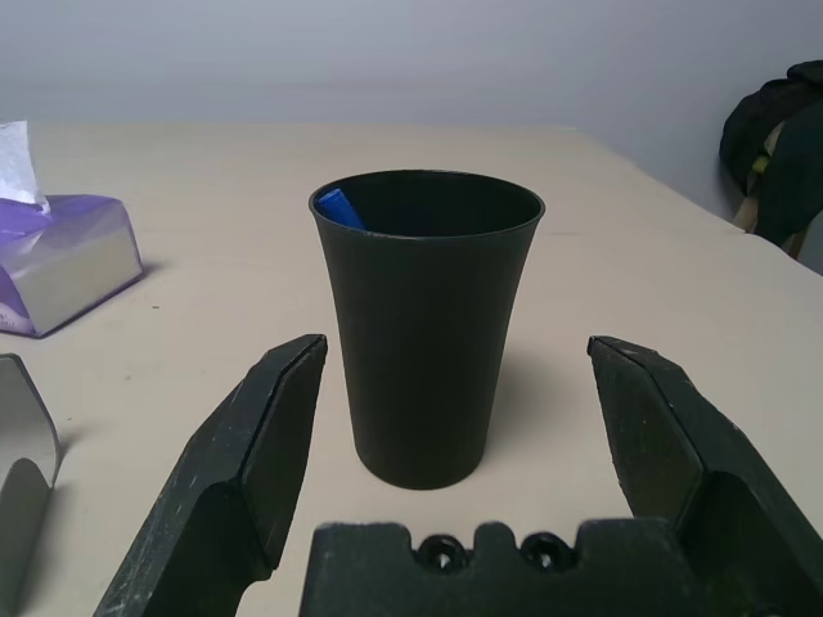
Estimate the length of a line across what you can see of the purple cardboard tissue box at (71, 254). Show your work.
Physical size ≈ 8.1 cm
Endpoints: (71, 196), (71, 318)
Size in pixels = 318 - 196 = 122 px
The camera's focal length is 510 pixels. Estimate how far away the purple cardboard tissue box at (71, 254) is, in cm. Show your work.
Distance = focal length × physical size / size in pixels = 510 × 8.1 / 122 = 33.9 cm
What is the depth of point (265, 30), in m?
1.28
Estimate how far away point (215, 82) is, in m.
1.34
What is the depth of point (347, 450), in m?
0.23
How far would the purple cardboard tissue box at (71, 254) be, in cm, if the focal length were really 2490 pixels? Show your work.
Distance = focal length × physical size / size in pixels = 2490 × 8.1 / 122 = 165.3 cm
